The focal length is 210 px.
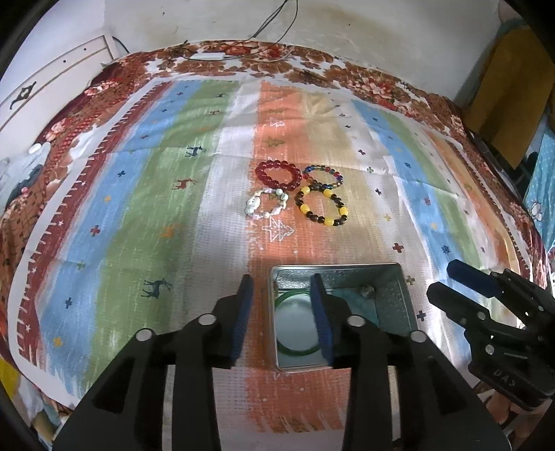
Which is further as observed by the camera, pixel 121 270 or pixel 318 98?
pixel 318 98

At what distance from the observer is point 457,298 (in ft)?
0.33

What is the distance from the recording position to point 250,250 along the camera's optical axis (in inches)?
9.93

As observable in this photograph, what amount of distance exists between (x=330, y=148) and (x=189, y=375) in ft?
1.41

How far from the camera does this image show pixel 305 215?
0.30 metres

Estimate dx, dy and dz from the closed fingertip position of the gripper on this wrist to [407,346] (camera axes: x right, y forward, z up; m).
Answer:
(0.045, -0.073, -0.007)

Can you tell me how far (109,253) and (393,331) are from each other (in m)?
0.35

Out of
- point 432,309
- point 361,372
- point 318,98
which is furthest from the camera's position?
point 318,98

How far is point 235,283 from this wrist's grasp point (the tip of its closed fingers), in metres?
0.11

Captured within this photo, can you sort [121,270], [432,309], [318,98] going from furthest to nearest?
[318,98] > [432,309] > [121,270]

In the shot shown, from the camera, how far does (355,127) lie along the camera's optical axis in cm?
48.3

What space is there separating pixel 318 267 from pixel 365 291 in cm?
9.3

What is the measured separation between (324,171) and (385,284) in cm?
22.5

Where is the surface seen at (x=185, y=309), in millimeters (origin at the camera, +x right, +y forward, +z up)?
(-100, 194, -84)

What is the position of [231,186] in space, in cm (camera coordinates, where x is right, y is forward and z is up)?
(-7.3, 30.4, 6.2)

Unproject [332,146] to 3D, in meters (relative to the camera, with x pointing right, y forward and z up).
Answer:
(0.105, 0.411, 0.171)

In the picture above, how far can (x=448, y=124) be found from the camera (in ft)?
2.46

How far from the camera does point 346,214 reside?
0.32 meters

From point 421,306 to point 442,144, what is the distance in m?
0.77

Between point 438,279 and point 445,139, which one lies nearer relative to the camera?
point 438,279

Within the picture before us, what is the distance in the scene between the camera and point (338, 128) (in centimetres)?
46.1

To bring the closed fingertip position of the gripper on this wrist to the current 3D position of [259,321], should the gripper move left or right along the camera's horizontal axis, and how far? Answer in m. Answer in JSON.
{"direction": "left", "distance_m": 0.022}

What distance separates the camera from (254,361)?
18.1 centimetres

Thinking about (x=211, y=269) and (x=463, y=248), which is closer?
(x=211, y=269)

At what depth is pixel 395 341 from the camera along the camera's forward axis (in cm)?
6.3

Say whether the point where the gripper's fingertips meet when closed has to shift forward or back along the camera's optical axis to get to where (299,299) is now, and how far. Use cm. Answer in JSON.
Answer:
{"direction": "forward", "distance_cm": 9.5}

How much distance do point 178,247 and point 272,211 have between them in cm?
13.2
